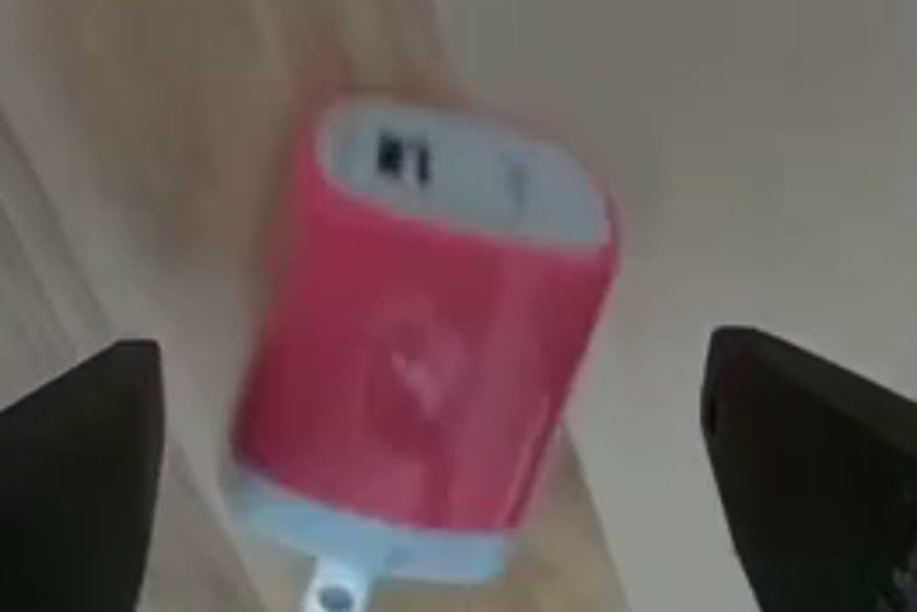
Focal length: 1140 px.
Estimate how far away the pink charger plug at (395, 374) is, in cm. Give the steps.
Physical size ~ 2.7 cm
Edge pixels: (264, 344), (557, 412)
Apparent size = sqrt((557 - 264)**2 + (412 - 344)**2) = 301 px
Distance from the camera = focal length * physical size / apparent size = 1140 * 2.7 / 301 = 10.2 cm
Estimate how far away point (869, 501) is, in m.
0.079
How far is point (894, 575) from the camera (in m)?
0.076
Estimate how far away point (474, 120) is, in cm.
11.9
